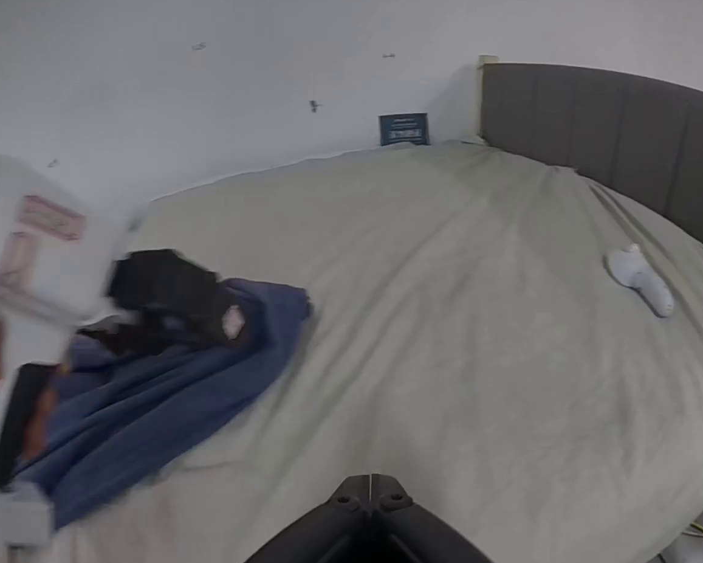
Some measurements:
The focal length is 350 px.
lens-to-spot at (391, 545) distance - 2.6 in
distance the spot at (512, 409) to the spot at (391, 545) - 9.3 in
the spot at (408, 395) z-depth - 11.2 in
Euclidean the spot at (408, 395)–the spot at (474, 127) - 47.2 in
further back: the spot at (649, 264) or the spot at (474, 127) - The spot at (474, 127)
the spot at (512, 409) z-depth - 10.2 in
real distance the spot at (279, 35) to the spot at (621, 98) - 38.5 in
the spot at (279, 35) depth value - 37.0 in
